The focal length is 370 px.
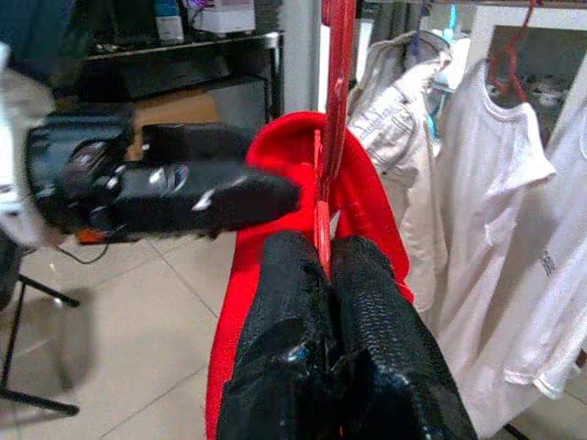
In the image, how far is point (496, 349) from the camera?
2.105ft

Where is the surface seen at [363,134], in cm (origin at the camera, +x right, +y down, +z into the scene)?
(12.6, -13.9, 64.1)

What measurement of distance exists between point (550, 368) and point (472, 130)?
38.8 cm

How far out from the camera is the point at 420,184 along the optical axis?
613mm

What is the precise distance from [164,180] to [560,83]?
1.23m

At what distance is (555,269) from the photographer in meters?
0.54

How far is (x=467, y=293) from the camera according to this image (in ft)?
2.22

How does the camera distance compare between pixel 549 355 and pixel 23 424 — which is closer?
pixel 549 355

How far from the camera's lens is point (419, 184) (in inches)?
24.17

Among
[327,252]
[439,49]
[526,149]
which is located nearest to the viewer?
[327,252]

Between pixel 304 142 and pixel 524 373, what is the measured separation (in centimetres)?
62.3

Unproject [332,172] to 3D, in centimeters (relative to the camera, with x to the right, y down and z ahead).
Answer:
(1.1, -1.1, 10.1)

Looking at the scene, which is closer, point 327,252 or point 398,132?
point 327,252

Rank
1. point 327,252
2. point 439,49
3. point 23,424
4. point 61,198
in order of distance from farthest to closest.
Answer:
point 23,424
point 439,49
point 61,198
point 327,252

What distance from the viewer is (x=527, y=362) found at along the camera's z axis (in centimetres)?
57.7

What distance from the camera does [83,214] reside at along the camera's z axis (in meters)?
0.14

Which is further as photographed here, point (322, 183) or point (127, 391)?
point (127, 391)

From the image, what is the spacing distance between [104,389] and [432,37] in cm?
107.4

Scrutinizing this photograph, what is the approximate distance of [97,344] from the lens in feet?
3.41

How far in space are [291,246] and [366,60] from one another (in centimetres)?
73.0

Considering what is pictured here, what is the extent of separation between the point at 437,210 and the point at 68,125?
600 millimetres

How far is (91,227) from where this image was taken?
149 mm

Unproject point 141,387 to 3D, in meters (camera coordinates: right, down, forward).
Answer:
(-0.371, 0.432, 0.933)
